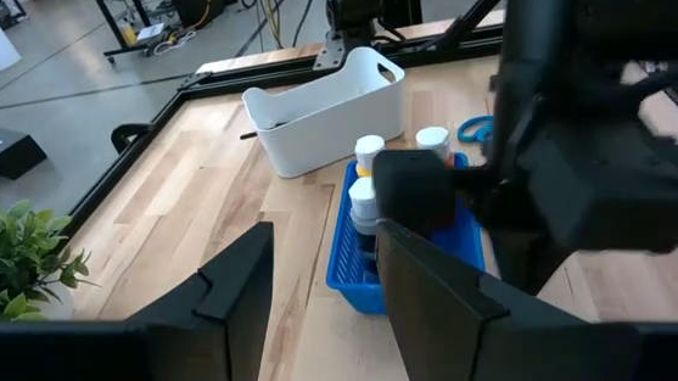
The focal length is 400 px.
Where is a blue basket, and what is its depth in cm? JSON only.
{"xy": [457, 239], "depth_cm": 36.0}
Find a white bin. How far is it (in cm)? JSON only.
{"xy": [311, 119], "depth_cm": 45.8}
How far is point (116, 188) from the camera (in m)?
0.61
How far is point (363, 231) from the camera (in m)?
0.32
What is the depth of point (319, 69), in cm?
69.5
